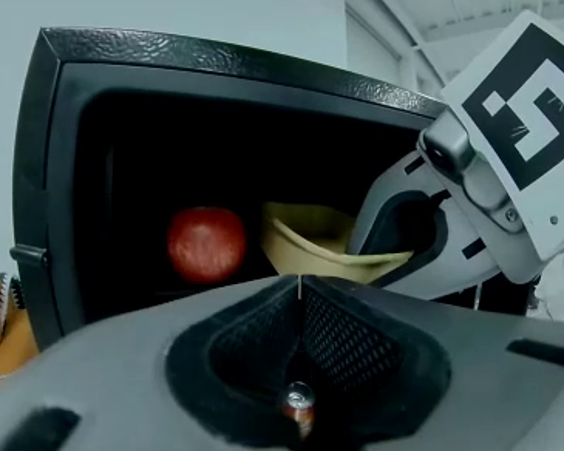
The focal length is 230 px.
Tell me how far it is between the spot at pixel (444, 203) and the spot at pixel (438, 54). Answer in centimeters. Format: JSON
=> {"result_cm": 384.7}
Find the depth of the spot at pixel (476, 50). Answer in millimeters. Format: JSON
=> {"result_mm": 2005}
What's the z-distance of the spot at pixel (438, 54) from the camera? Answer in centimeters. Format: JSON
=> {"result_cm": 230.1}
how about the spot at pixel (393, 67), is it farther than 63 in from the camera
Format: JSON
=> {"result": true}
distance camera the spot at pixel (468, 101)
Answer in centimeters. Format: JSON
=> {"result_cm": 8.2}
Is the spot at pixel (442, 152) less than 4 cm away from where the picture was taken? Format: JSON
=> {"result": false}
